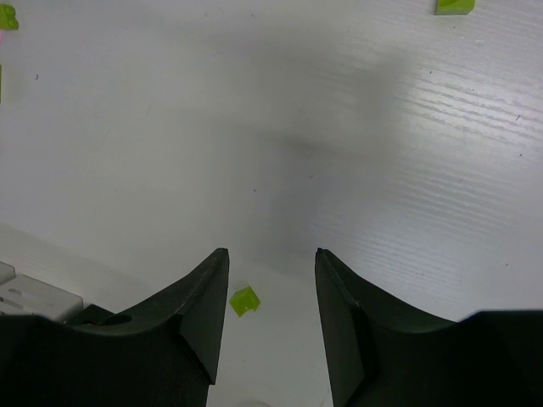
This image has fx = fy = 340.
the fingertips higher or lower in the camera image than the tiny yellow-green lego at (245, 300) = higher
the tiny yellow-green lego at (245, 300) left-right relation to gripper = left
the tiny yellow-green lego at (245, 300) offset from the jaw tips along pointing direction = 32 mm
